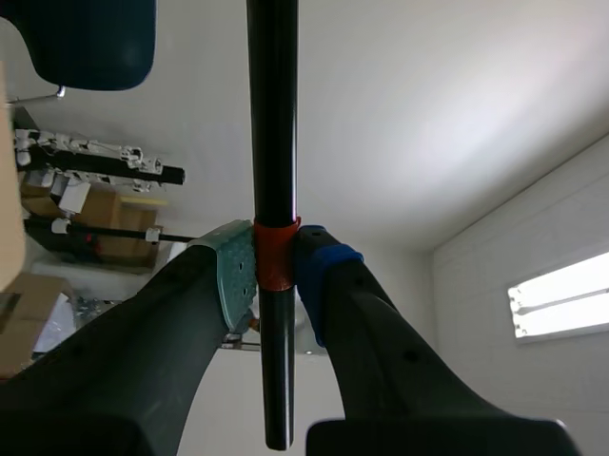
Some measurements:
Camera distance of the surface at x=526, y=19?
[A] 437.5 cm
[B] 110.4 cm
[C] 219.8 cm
[B] 110.4 cm
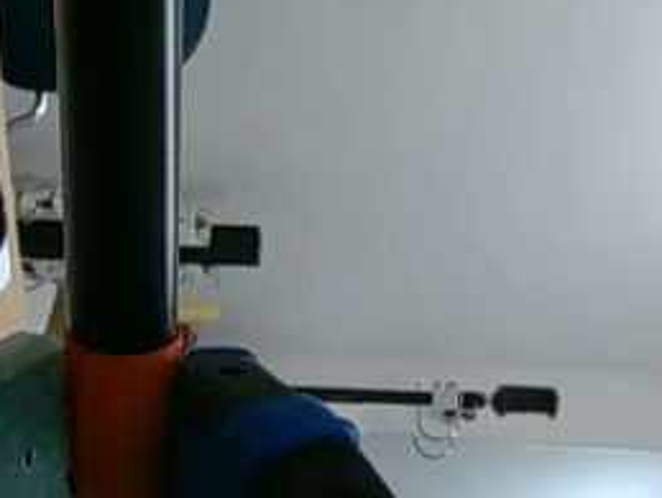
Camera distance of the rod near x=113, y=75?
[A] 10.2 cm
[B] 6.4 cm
[A] 10.2 cm
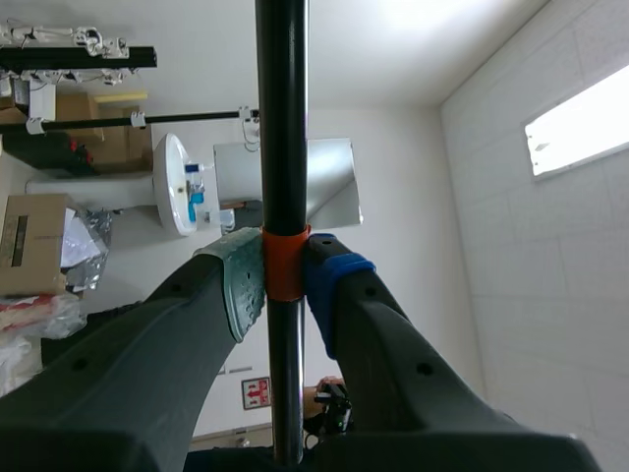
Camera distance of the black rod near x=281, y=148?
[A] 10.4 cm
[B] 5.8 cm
[A] 10.4 cm
